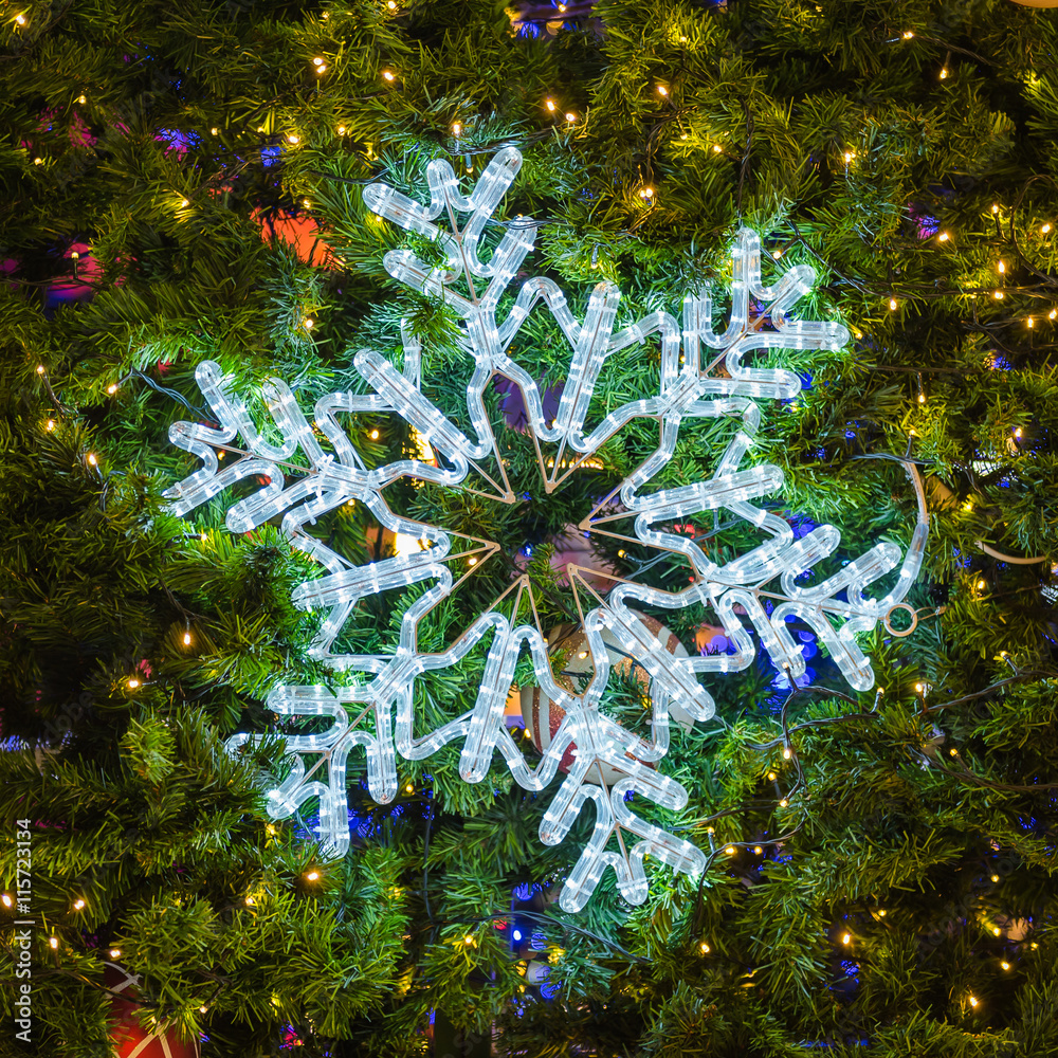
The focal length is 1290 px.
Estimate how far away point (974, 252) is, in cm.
99.0
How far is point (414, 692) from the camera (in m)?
1.02
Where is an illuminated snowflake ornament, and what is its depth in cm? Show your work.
Location: (632, 503)
Edges: (203, 365), (864, 688)
Apparent span = √((864 − 203)² + (688 − 365)²) = 736 px
Actual span ≈ 57.0 cm
Depth = focal length × actual span ÷ apparent span = 1290 × 57.0 ÷ 736 = 99.9 cm
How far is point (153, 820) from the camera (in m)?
0.91
